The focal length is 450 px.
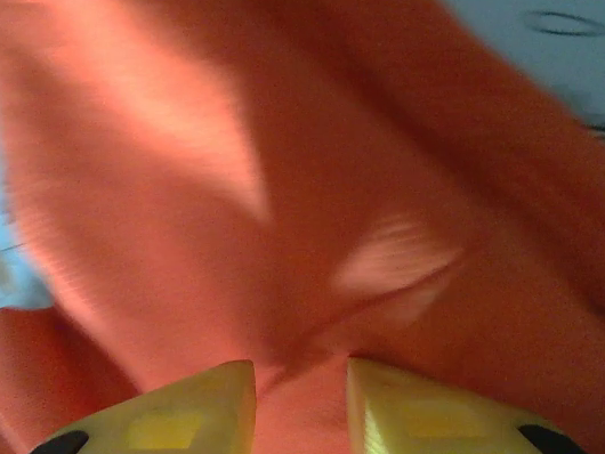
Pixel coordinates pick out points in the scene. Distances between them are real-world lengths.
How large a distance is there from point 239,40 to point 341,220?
0.039 meters

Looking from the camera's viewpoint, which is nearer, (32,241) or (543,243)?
(543,243)

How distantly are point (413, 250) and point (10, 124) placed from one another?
0.137m

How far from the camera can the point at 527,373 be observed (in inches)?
3.02

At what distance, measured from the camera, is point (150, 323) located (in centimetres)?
13.5

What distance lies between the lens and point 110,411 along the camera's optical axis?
7.0 centimetres

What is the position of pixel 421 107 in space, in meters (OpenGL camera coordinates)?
(0.019, 0.019, -0.072)

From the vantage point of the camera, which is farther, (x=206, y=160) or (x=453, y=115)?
(x=206, y=160)

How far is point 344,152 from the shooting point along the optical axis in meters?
0.079

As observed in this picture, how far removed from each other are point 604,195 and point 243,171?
62 mm

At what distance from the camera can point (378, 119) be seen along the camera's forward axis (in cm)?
7.5

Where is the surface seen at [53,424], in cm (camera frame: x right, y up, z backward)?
(-9.4, -7.5, -16.8)

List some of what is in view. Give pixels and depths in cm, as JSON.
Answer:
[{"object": "blurred cloth", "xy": [269, 223], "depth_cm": 9.3}]

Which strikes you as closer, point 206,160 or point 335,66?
point 335,66

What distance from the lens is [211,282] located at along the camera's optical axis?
4.32 inches

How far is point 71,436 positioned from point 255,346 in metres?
0.051

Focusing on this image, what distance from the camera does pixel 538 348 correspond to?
75 millimetres

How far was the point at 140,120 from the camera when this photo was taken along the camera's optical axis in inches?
4.25
